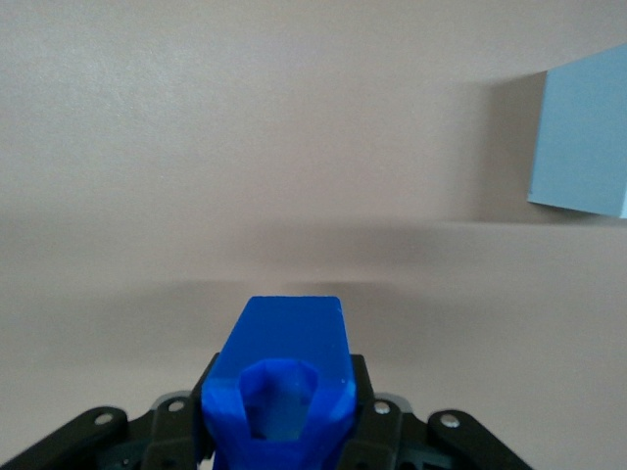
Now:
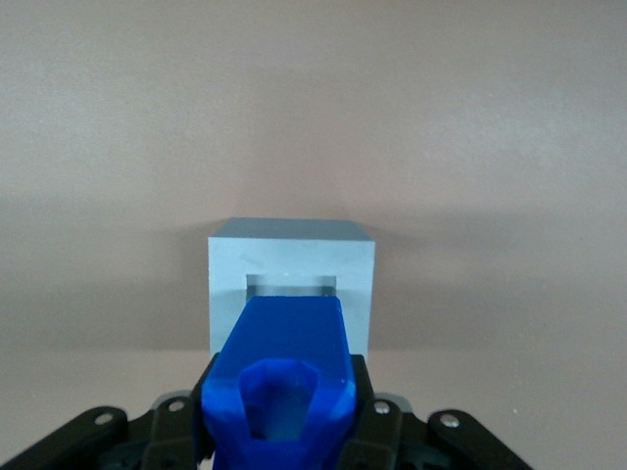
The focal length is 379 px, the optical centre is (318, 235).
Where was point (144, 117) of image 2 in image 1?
out of view
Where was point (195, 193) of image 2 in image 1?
[515, 43]
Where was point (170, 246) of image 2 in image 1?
[483, 103]
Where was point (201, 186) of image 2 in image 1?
[522, 36]
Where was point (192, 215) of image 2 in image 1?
[509, 69]
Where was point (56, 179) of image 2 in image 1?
[375, 22]
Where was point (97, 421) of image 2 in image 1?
on the gripper
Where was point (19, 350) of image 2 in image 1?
[311, 219]
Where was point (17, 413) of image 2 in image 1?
[301, 292]
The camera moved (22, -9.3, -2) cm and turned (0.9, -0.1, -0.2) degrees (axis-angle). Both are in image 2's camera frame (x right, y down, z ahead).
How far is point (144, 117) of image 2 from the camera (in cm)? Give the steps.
In image 1: out of view, so can't triangulate
Depth ~ 25.8 cm
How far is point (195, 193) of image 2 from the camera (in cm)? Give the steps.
In image 1: (515, 43)
Lens distortion: small
With the camera's turn undone = (515, 43) rotated by (-0.9, 0.1, 0.2) degrees = (515, 51)
Shift in x = 515 - 195 = 320 px
Pixels from centre = 515 - 318 = 197 px
Depth = (focal length * move right - pixels from centre * move ahead) / shift = (379 * 22 - 197 * (-2)) / 320 = (8338 - (-394)) / 320 = 8732 / 320 = 27.3 cm
